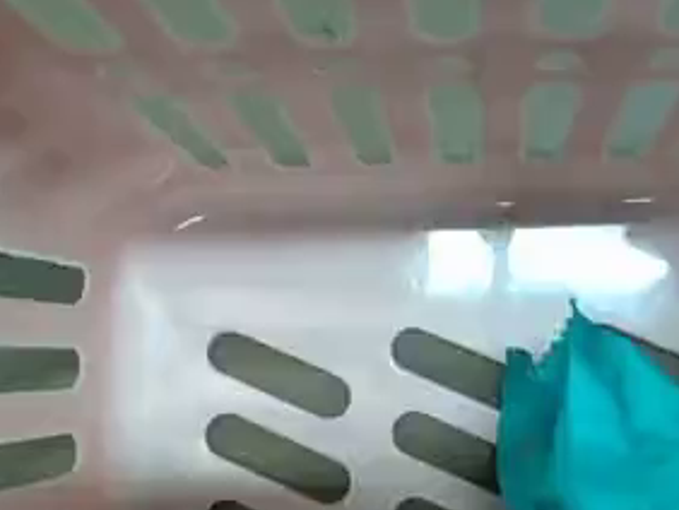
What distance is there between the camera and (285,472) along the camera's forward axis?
0.685 feet

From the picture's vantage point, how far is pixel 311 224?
8.40 inches

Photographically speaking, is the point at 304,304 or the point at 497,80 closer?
the point at 497,80

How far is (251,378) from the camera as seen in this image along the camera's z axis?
0.21 metres

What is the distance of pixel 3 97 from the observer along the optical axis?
0.494 feet

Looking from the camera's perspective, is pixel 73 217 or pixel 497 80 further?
pixel 73 217

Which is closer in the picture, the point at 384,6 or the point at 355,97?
the point at 384,6

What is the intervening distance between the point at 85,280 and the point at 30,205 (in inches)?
1.10

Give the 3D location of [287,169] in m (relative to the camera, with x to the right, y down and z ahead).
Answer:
(-0.010, -0.018, 0.197)

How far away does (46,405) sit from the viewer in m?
0.19

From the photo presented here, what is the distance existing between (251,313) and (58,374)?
4.2 cm

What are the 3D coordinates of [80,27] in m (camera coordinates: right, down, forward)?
(-0.035, -0.031, 0.131)

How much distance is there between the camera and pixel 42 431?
0.18m

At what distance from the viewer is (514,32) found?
0.13m

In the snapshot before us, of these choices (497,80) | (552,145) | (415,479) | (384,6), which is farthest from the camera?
(415,479)

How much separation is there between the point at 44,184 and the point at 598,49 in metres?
0.10

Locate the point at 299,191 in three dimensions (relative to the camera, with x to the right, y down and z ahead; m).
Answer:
(-0.008, -0.014, 0.209)

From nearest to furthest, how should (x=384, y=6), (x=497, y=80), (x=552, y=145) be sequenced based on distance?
(x=384, y=6) → (x=497, y=80) → (x=552, y=145)

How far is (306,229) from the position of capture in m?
0.21

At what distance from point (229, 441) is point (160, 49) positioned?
102 mm

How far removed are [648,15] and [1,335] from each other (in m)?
0.12

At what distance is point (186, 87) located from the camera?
0.15m
